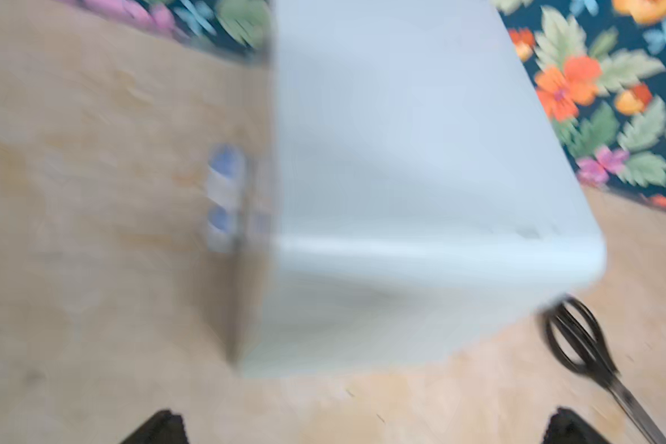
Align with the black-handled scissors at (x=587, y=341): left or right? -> Right.
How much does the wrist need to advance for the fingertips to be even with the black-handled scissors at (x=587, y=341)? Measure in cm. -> 19 centimeters.
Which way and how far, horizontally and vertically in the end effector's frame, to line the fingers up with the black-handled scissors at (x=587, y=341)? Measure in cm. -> Right 19 centimeters, down 16 centimeters.
